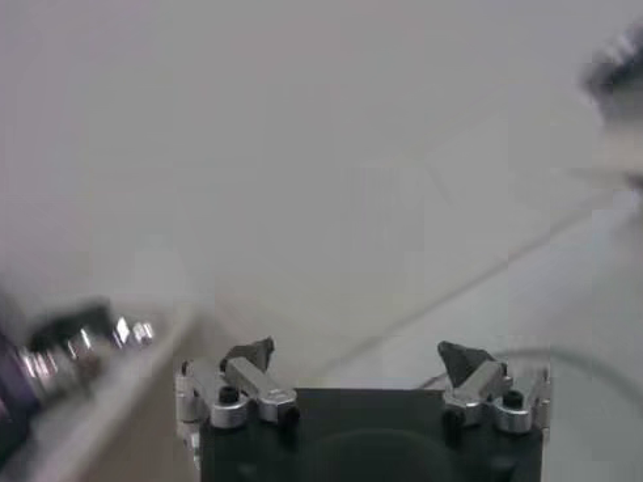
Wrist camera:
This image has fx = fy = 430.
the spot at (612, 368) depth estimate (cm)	35.0
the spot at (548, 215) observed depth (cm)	58.7
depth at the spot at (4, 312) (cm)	65.6
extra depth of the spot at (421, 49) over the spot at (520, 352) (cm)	10.4
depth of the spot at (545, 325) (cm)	44.7
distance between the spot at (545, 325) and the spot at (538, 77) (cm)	31.8
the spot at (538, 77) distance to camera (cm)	54.2
